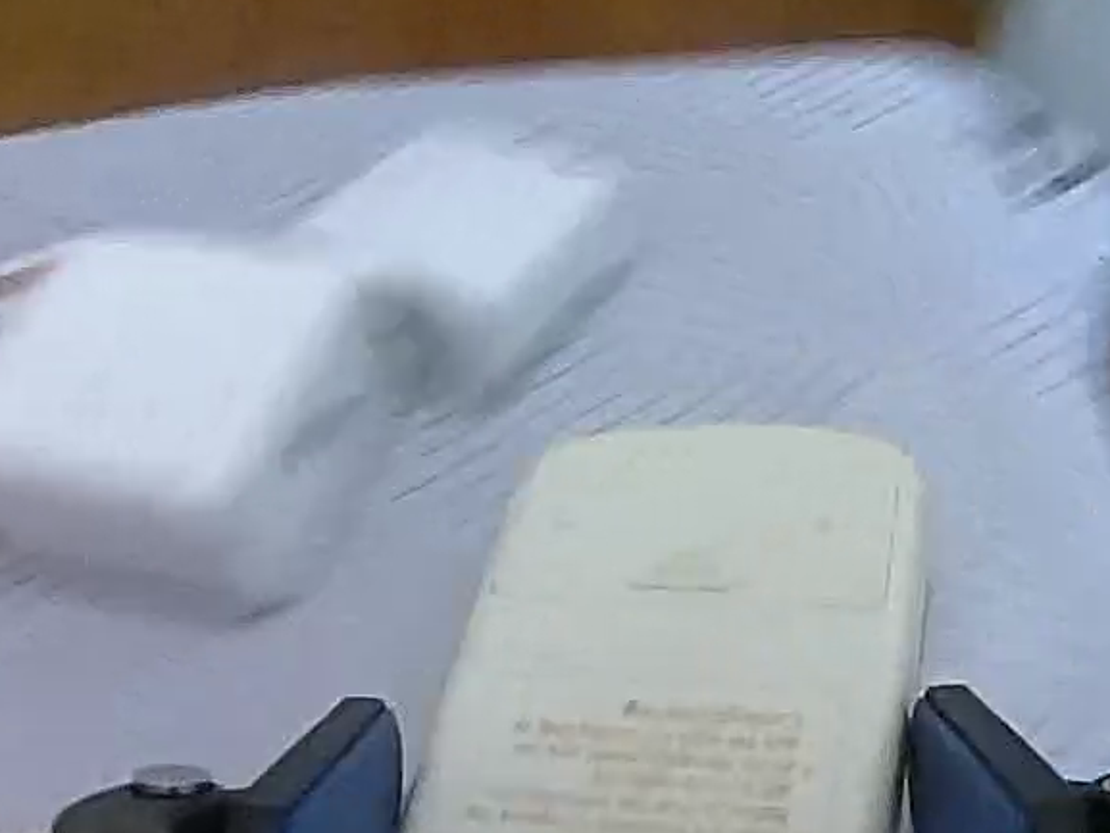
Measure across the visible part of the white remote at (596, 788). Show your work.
Real size ~ 4.2 cm
Edge pixels: (424, 770), (895, 820)
Size in pixels = sqrt((895 - 424)**2 + (820 - 770)**2) = 474 px
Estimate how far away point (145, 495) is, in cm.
18.7
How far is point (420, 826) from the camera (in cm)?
12.2
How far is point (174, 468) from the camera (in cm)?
18.5
